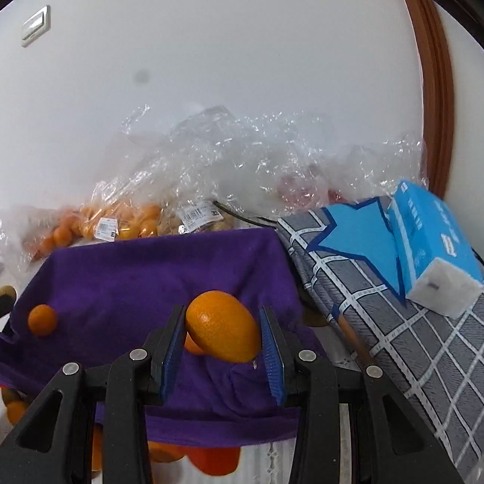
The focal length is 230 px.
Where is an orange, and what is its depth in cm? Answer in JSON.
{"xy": [219, 323], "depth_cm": 9.4}
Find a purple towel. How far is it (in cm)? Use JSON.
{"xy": [110, 295], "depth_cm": 24.8}
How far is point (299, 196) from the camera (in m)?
0.304
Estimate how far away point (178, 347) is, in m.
0.091
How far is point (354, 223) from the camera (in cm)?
22.8
